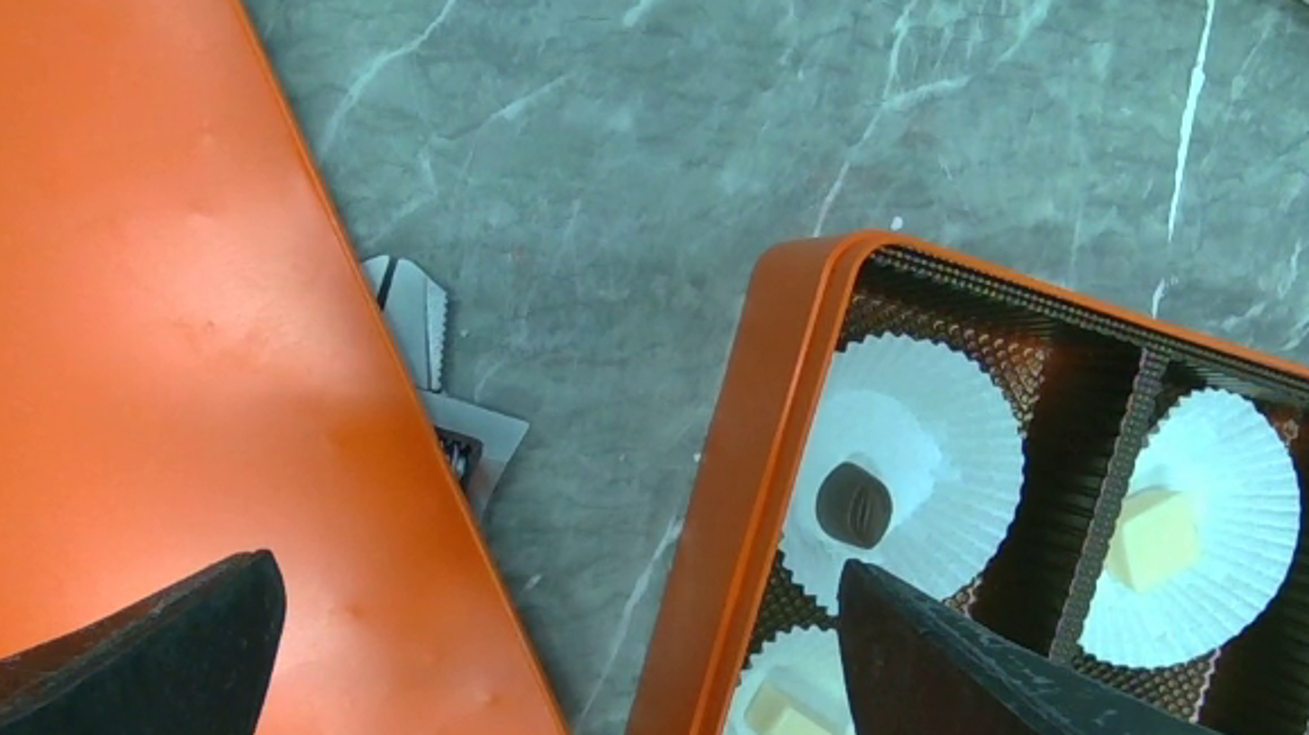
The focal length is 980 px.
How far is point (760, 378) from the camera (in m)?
0.268
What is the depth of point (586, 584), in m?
0.299
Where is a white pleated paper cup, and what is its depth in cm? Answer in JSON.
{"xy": [1212, 457], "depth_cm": 31.5}
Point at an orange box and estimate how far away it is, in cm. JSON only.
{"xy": [21, 369], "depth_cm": 24.8}
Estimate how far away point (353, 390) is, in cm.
26.5
